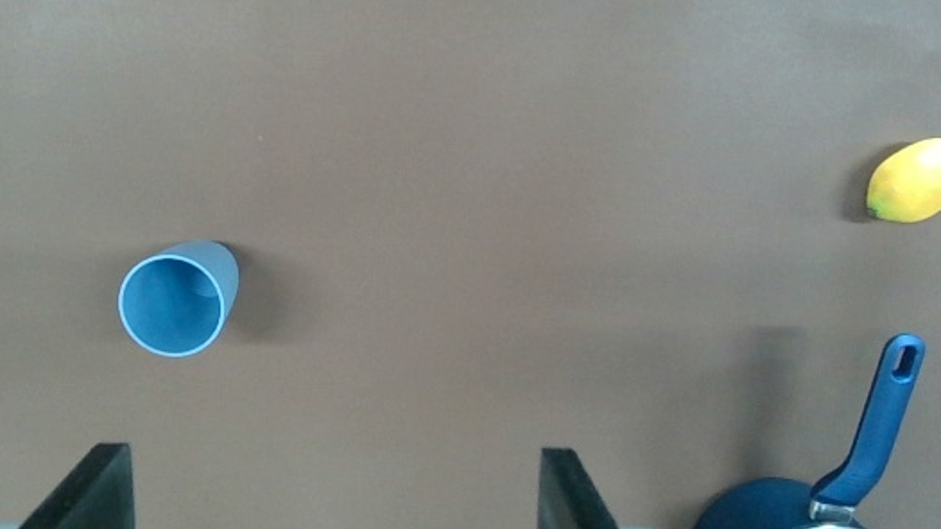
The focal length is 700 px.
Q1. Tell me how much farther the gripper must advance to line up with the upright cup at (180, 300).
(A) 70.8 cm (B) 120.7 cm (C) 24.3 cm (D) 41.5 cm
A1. (D)

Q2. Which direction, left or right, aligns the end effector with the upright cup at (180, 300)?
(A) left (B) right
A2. (A)

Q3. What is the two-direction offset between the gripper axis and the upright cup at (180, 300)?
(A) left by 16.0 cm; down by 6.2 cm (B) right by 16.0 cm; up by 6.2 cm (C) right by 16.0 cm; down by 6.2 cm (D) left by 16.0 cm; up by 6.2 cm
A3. (A)

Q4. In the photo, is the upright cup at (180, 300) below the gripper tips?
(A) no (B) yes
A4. (A)

